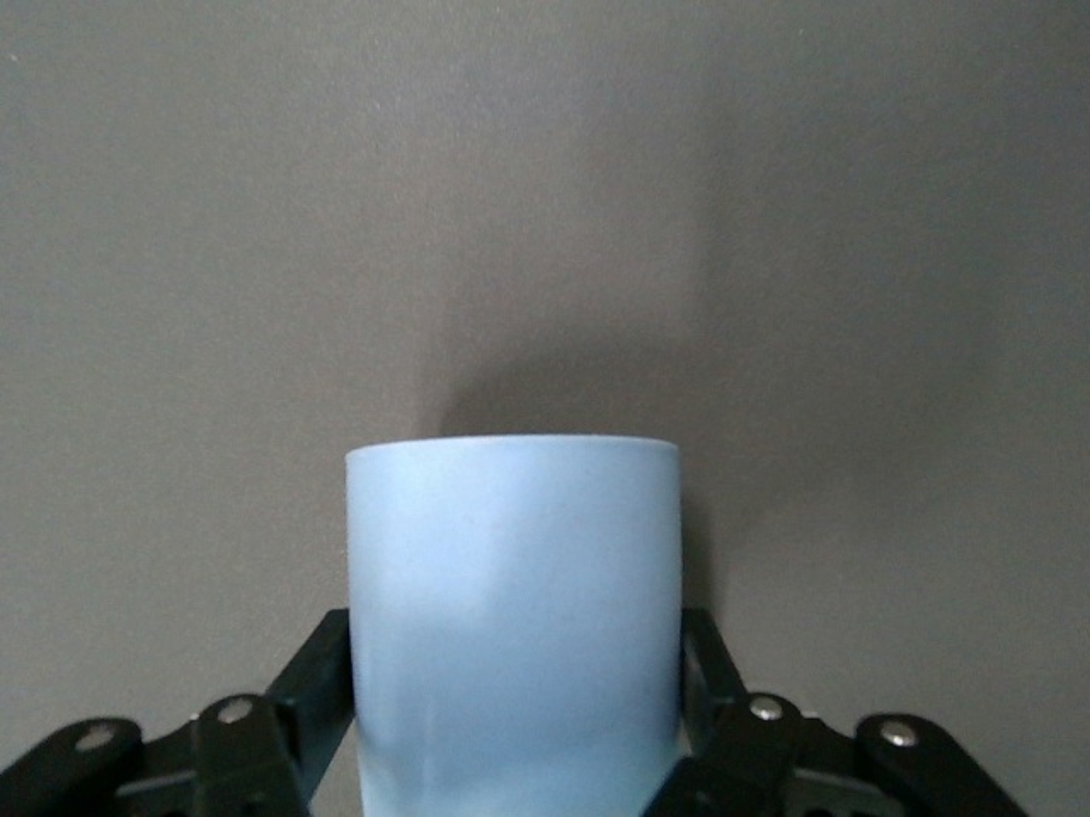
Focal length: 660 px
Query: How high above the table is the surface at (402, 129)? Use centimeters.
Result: around 0 cm
